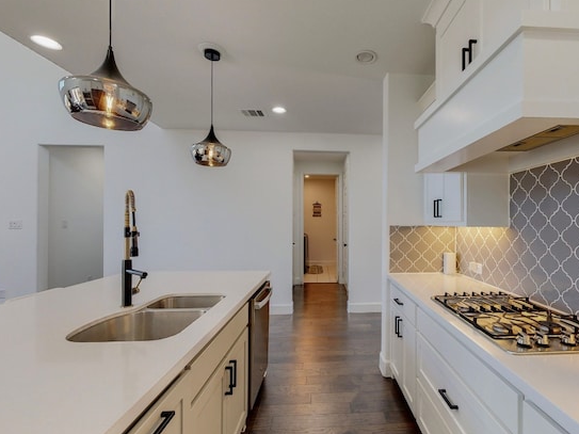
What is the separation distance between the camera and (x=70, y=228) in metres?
4.14

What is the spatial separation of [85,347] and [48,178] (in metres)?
4.25

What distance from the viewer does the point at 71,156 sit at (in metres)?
4.04

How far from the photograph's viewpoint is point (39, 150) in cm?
359

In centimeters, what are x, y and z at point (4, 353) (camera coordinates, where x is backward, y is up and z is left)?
(-81, -45, 94)

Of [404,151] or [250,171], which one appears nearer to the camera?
[404,151]

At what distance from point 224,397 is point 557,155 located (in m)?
2.10

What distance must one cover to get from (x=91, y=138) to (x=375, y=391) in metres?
4.67

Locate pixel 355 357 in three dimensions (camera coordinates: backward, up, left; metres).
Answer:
(-2.63, -1.42, -0.66)

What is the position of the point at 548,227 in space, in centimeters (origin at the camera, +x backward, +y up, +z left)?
(-148, -6, -140)

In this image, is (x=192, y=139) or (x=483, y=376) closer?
(x=483, y=376)

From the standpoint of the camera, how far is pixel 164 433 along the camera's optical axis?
74 cm

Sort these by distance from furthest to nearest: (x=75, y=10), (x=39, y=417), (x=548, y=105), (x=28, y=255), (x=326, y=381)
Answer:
(x=28, y=255) → (x=326, y=381) → (x=75, y=10) → (x=548, y=105) → (x=39, y=417)

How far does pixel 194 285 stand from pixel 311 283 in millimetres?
4274

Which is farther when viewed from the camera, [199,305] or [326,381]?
[326,381]

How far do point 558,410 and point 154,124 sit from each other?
4.36 metres

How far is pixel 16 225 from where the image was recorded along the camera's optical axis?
3489 mm

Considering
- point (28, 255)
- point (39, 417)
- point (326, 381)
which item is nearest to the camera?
point (39, 417)

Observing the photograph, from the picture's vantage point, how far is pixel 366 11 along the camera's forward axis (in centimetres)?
161

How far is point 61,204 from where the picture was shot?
4.01m

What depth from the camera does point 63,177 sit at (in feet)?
13.0

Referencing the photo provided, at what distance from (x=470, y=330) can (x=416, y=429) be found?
1.07 metres

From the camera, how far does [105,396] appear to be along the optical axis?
0.62 meters
